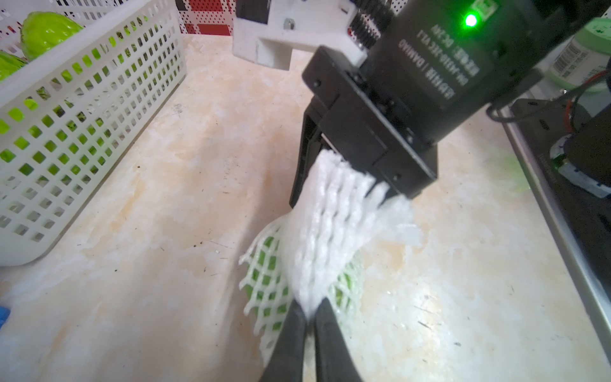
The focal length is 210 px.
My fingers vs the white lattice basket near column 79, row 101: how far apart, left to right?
Something like 185 millimeters to the left.
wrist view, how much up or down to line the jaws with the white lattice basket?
Moving 69 millimeters up aligns it.
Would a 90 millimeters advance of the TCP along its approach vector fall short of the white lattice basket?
Yes
